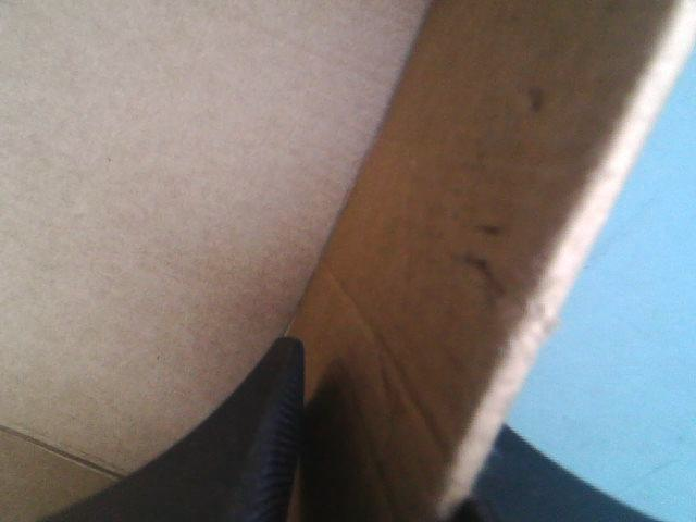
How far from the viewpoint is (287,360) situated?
4.09 inches

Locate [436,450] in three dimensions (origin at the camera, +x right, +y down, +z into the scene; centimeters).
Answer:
(1.1, 2.7, 6.9)

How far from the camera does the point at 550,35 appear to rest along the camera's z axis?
77 mm

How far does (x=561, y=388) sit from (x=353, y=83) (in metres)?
0.12

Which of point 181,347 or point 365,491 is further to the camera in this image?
point 181,347

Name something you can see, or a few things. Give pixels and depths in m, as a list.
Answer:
- box [392,393]: 0.086 m

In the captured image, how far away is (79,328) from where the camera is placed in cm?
17.0

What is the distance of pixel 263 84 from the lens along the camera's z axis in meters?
0.16

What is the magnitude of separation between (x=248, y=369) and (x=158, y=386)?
2.9 cm

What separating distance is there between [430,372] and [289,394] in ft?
0.10

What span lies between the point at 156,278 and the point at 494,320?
0.13m

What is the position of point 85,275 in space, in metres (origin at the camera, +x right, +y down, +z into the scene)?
(-0.081, 0.012, 0.168)

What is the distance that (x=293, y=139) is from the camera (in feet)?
0.53

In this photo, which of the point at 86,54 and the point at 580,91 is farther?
the point at 86,54

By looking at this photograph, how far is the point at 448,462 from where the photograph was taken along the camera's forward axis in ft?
0.21

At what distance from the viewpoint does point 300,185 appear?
16.3 cm

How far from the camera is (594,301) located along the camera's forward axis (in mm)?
168
